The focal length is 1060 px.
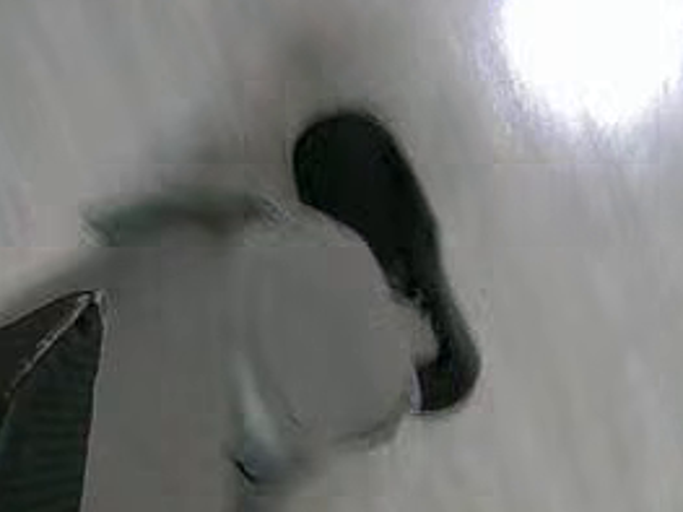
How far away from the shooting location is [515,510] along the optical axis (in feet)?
2.197

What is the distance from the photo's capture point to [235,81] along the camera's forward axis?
643 millimetres

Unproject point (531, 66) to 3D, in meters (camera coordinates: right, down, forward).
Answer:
(0.115, -0.116, 0.634)

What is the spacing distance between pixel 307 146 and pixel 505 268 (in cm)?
14.3

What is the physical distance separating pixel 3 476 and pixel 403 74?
22.59 inches

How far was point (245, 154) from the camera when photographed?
0.650 metres

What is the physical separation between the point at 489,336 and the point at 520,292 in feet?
0.112

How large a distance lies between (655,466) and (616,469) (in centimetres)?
2.4

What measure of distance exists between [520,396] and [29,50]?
1.232 ft

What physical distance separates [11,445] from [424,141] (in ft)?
1.871

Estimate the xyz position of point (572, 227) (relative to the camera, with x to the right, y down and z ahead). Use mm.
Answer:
(142, -18, 646)

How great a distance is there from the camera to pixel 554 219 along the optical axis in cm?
64.7

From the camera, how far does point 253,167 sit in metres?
0.651

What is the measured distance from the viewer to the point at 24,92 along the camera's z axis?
2.135 feet

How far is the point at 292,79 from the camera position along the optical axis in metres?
0.642

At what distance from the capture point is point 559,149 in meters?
0.640

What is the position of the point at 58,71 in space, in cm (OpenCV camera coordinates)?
(-17.7, -11.5, 64.8)

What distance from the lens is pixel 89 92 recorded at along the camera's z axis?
2.126 ft
